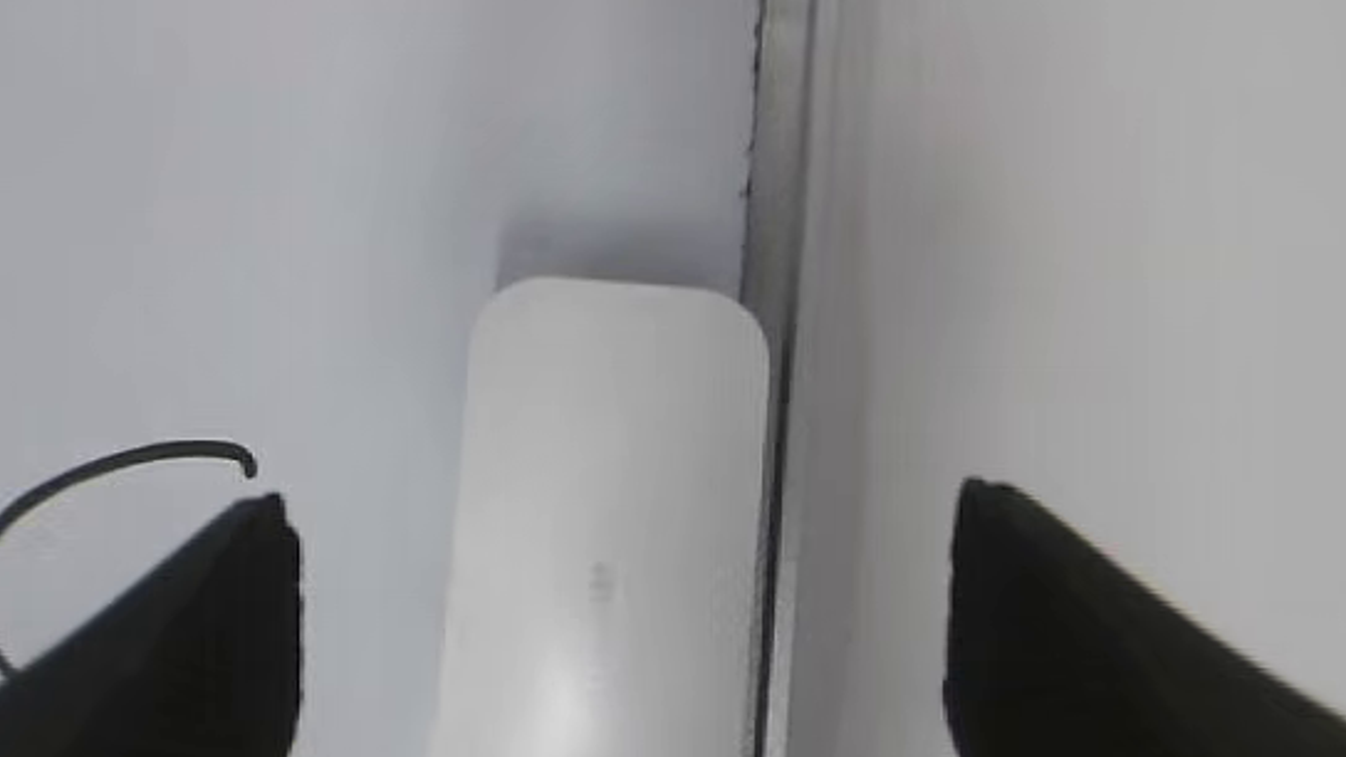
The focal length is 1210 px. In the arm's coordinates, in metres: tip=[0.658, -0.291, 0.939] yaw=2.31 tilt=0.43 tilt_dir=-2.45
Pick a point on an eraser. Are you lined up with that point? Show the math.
Eraser: pixel (622, 503)
Going straight down, the gripper lands at: (597, 438)
Error right in the picture ≈ 0.005 m
Error up in the picture ≈ -0.014 m
Picture right, in the arm's axes = (cos(yaw), sin(yaw)) = (cos(2.31), sin(2.31)) = (-0.674, 0.739)
Picture up, in the arm's axes = (-sin(yaw), cos(yaw)) = (-0.739, -0.674)
Move = error right * picture right + error up * picture up = 0.005 * (-0.674, 0.739) + (-0.014) * (-0.739, -0.674) = (0.007, 0.013) m
Target = tip + move = (0.658, -0.291) + (0.007, 0.013) = (0.665, -0.278) m
Distance to move = sqrt(0.007^2 + 0.013^2) = 0.015 m
Lined up (within 0.02 m)? 0.015 < 0.02, so yes
